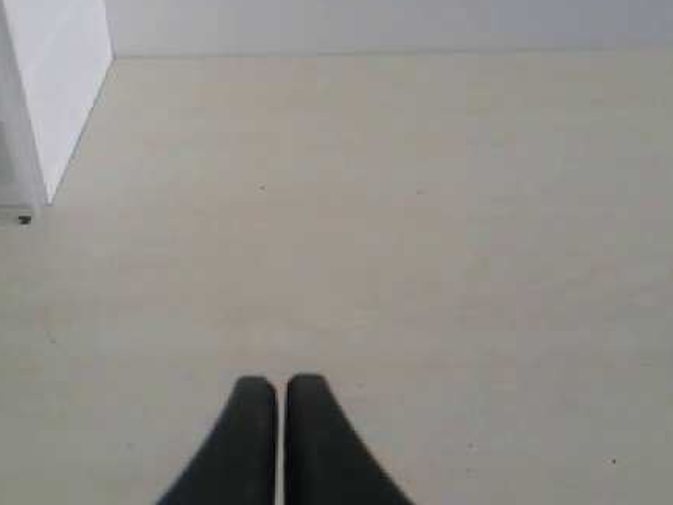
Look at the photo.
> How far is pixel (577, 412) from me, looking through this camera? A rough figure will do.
Depth: 0.36 metres.
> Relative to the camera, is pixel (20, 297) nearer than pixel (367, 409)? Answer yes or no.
No
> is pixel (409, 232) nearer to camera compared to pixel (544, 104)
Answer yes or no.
Yes
